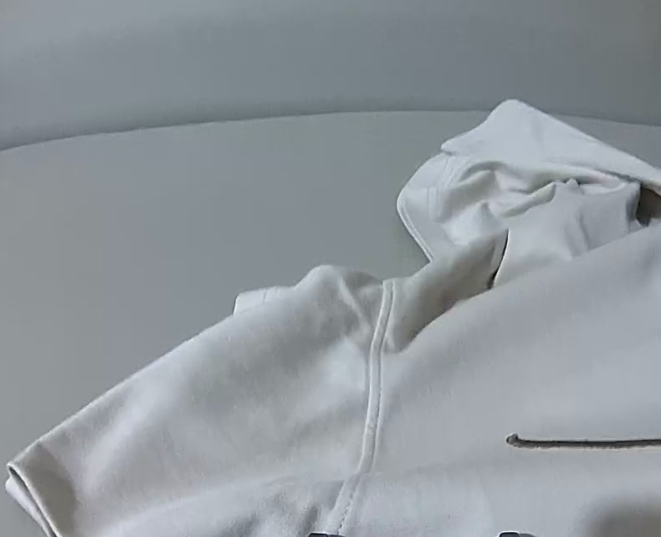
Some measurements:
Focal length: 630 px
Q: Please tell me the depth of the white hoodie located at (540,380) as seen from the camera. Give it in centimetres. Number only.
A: 21.3
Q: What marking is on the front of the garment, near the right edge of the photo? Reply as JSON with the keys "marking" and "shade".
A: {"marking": "thin horizontal line", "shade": "dark"}
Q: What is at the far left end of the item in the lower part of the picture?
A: The end of a sleeve
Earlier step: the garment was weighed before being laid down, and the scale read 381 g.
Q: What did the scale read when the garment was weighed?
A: The scale read 381 g.
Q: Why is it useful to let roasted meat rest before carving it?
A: Resting helps the meat hold on to its juices when it is cut.
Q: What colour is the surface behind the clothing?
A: Grey
